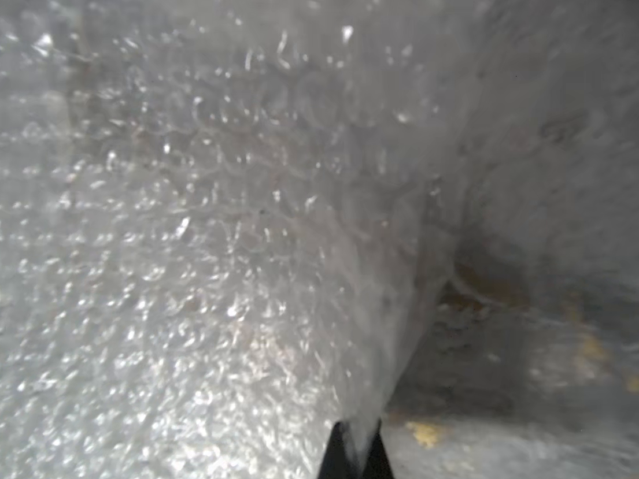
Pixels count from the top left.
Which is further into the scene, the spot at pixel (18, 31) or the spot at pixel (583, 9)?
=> The spot at pixel (18, 31).
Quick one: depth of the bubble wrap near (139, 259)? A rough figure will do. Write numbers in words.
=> Five inches.
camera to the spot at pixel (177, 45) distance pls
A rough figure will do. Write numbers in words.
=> Four inches.
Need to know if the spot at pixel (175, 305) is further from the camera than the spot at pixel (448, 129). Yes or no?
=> Yes.
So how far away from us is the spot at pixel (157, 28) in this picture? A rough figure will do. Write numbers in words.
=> Four inches.
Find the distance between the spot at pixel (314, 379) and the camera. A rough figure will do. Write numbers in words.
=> Four inches.
